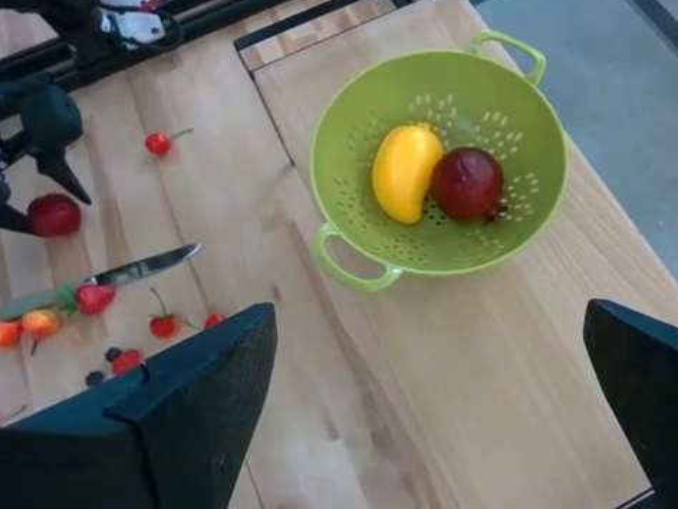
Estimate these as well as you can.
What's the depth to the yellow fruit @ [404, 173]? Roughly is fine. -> Roughly 30 centimeters.
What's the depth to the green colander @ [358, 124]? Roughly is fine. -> Roughly 32 centimeters.
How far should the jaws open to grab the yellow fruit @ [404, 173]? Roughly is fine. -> Roughly 4 centimeters.
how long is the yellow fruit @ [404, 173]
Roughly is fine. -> Roughly 7 centimeters.
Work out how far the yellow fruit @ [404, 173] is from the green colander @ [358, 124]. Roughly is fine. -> Roughly 5 centimeters.
